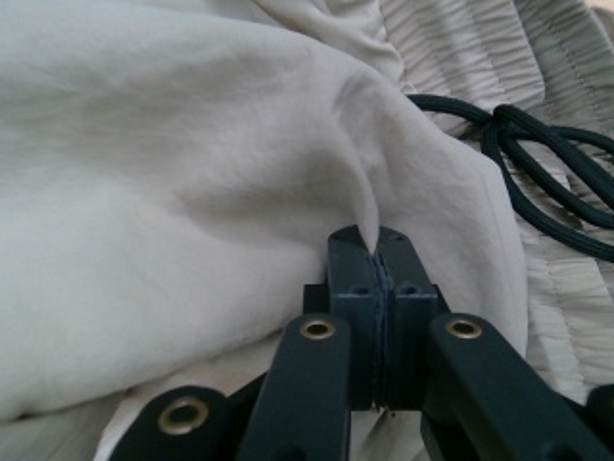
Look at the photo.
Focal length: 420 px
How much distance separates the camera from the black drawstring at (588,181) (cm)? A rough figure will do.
~16 cm
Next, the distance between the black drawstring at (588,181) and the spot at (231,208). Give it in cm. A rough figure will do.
~14 cm
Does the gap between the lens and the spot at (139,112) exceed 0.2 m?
no
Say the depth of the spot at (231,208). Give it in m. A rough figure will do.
~0.12 m
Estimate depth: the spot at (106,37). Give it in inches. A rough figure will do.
~4 in
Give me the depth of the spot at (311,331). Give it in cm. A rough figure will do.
~7 cm
